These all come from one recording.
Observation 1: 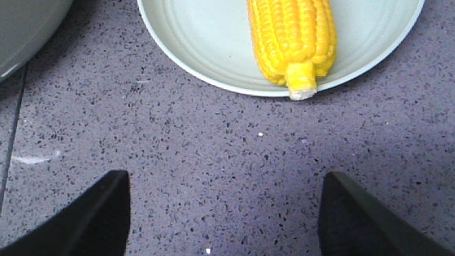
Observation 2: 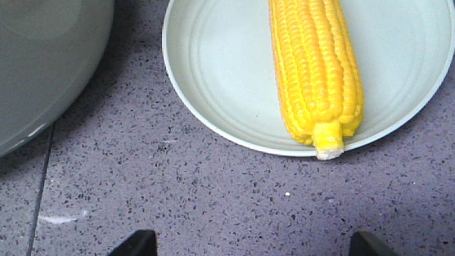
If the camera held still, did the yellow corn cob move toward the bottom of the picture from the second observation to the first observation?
No.
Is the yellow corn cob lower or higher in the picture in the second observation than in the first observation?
Lower.
